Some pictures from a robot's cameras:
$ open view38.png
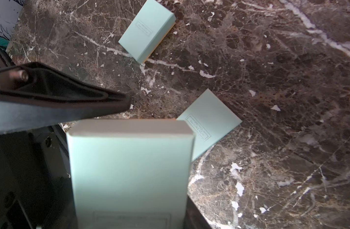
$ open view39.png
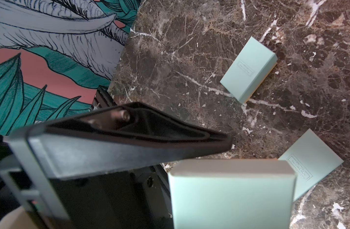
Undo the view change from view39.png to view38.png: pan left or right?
Left
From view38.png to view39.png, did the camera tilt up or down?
Up
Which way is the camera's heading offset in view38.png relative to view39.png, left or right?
Right
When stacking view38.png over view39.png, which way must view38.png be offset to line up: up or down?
Down
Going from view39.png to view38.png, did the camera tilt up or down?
Down
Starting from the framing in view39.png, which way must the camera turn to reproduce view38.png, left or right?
Right
